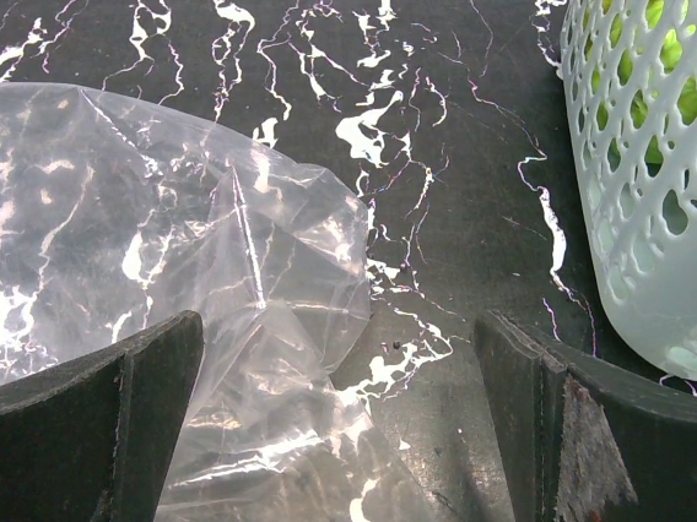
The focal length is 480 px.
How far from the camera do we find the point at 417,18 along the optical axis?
0.312 metres

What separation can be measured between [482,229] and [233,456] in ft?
0.480

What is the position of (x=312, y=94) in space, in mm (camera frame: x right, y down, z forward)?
(-21, -95, 279)

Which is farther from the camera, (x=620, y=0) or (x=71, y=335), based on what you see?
(x=71, y=335)

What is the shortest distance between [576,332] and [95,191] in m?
0.239

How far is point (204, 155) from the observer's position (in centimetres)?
25.4

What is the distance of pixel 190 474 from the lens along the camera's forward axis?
0.178m

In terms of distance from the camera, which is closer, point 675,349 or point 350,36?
point 675,349

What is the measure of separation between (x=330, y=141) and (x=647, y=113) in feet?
0.493

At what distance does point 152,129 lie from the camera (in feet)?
0.865

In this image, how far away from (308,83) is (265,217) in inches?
3.89

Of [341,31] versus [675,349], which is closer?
[675,349]

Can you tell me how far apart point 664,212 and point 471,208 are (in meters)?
0.093

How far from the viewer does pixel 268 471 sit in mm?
178

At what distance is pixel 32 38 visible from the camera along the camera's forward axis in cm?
31.3

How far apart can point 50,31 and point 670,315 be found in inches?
14.89

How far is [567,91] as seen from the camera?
0.253 m

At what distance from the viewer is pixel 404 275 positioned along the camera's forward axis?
217 mm

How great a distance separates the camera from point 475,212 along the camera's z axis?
0.233m

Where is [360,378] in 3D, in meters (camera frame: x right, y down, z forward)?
(0.005, 0.047, 0.194)

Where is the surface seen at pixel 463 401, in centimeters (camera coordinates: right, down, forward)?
(4.5, 5.5, 18.8)

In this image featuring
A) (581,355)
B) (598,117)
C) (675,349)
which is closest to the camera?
(581,355)

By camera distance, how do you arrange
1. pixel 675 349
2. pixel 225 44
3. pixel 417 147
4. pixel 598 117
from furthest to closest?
pixel 225 44
pixel 417 147
pixel 598 117
pixel 675 349
